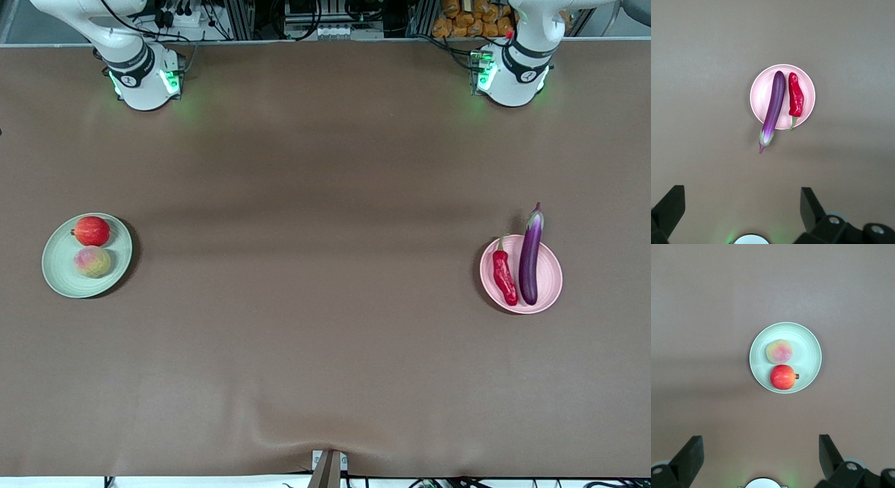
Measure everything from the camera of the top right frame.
The gap between the jaw tips and the eggplant near (774, 104) is about 43 cm.
